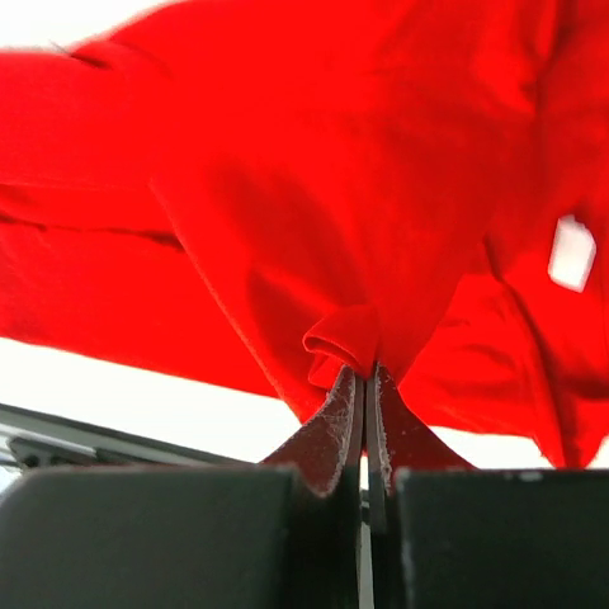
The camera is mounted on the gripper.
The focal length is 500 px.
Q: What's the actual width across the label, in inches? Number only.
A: 0.7
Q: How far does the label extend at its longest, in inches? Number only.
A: 1.2
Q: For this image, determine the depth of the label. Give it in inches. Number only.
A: 9.0
